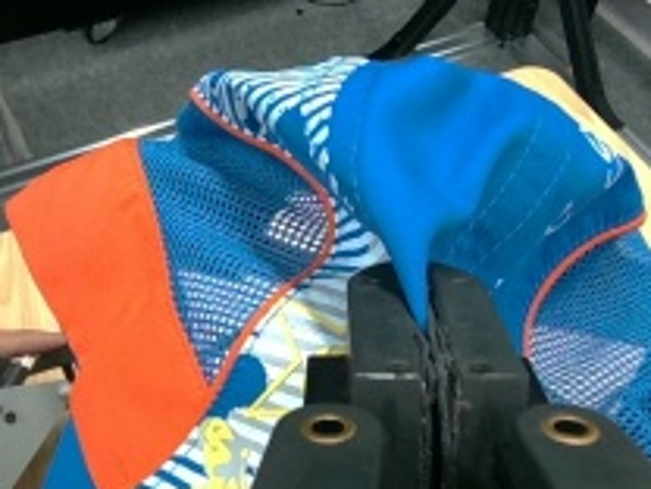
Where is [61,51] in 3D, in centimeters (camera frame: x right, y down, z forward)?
(-58.8, -42.8, 155.9)

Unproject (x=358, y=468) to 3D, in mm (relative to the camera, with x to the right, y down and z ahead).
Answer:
(3, 21, 63)

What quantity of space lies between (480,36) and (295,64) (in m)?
0.459

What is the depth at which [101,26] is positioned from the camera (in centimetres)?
154.4

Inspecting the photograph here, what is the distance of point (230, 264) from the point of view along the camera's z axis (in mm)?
144

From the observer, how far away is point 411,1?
5.655ft

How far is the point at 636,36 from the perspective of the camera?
1.636 m

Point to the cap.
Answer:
(474, 148)

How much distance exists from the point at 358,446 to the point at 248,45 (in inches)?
63.46

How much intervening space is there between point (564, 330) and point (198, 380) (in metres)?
0.076

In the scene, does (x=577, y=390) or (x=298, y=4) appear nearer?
(x=577, y=390)

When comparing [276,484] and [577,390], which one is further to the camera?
[577,390]

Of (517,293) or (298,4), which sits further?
(298,4)

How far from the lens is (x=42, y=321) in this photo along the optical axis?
436 mm

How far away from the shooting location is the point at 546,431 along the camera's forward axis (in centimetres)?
6.9

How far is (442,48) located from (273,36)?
0.398 meters

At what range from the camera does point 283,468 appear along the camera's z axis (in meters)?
0.063

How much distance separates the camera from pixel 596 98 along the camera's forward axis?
137.5 centimetres
